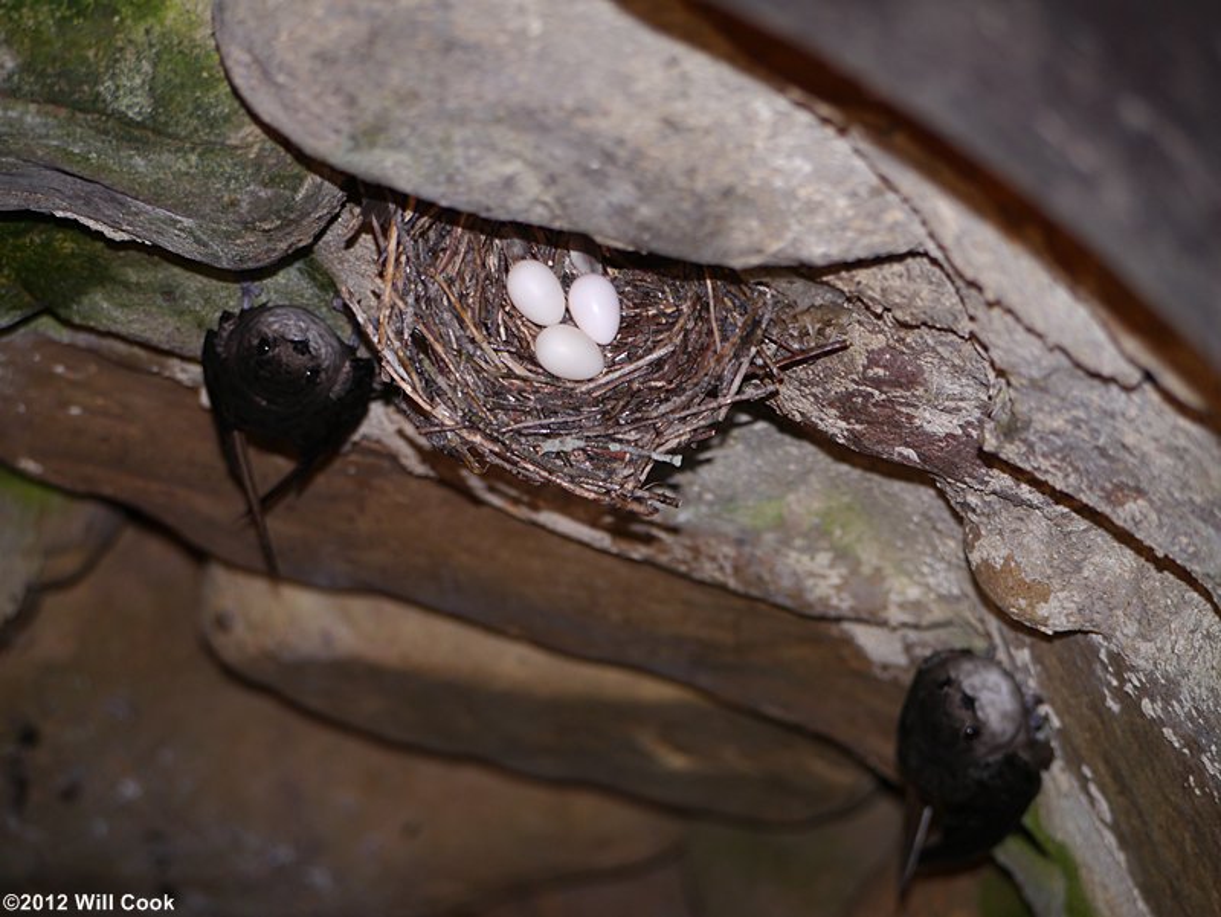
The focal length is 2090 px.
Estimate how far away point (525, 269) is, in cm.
54.7
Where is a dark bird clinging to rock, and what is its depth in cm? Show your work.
Position in the image: (283, 395)
Edges: (277, 572), (280, 307)
Span in pixels = √((280 - 277)² + (572 - 307)²) = 265 px
True span ≈ 7.5 cm
Distance from the camera = focal length × true span / span in pixels = 2090 × 7.5 / 265 = 59.2 cm
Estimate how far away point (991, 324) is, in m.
0.481
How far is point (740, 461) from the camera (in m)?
0.619
